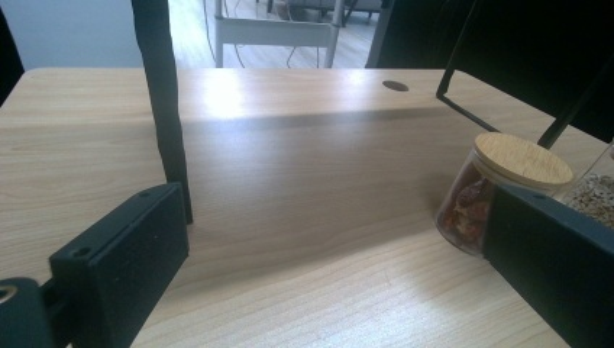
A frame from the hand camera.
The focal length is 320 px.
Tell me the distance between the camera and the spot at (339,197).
approximately 11.6 in

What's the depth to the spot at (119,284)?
approximately 2.5 in

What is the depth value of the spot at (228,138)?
approximately 13.7 in

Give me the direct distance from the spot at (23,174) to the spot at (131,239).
approximately 10.8 in

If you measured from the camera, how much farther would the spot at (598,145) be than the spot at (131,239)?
approximately 15.9 in

